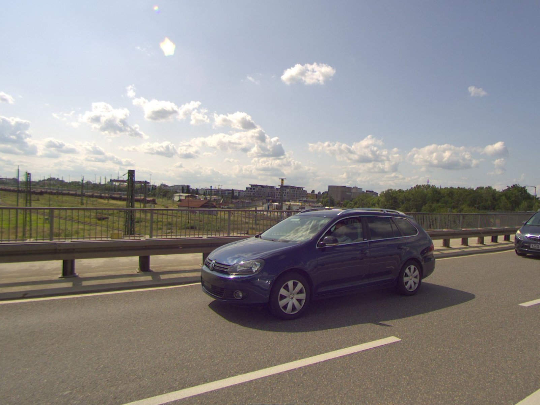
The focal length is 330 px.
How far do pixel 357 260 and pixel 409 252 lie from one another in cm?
119

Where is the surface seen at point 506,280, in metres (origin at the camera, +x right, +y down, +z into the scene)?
(4.90, 1.56, 6.83)

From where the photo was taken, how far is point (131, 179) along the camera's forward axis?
25.3 metres

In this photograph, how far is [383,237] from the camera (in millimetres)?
5678

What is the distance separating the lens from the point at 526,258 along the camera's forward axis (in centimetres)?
1012

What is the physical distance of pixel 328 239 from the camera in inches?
192

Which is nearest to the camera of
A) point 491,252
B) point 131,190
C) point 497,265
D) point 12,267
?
point 12,267

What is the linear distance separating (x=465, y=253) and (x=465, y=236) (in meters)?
4.60

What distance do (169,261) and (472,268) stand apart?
24.1ft

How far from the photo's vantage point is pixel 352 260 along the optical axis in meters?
5.04

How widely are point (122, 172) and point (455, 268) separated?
2308 cm

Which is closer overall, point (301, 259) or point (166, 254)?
point (301, 259)

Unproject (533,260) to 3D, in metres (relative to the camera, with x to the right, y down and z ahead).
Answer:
(7.81, 1.64, 9.79)

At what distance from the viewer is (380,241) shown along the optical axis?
5488 mm

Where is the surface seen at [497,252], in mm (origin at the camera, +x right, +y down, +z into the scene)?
(7710, 1643, 11204)

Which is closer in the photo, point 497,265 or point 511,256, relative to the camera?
point 497,265

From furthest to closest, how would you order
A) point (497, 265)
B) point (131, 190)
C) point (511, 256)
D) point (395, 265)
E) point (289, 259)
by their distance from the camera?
point (131, 190), point (511, 256), point (497, 265), point (395, 265), point (289, 259)

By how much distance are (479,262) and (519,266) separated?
945 mm

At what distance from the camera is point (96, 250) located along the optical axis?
6.11 m

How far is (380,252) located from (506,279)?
12.2ft

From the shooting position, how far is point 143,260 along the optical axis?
664 centimetres

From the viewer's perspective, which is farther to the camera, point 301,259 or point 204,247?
point 204,247

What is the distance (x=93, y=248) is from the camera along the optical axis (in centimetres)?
610
